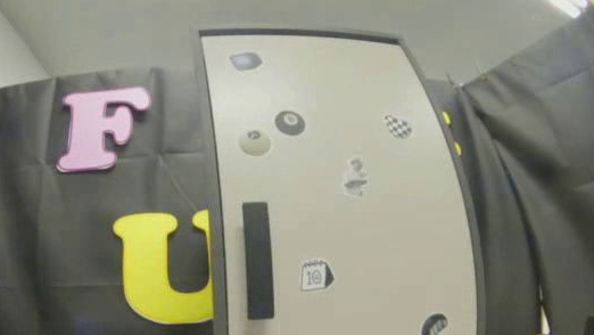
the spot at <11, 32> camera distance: 182 cm
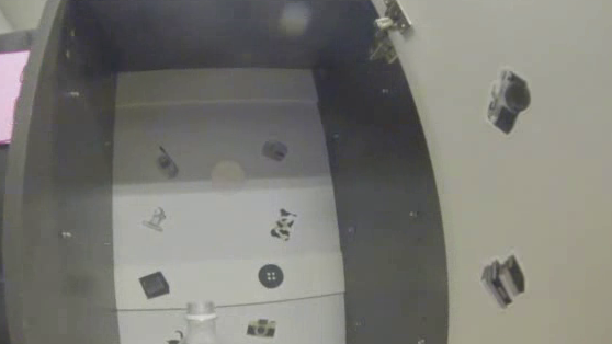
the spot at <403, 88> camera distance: 40 cm
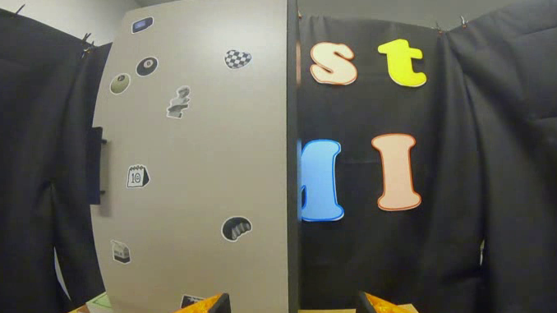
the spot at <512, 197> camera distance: 55 cm
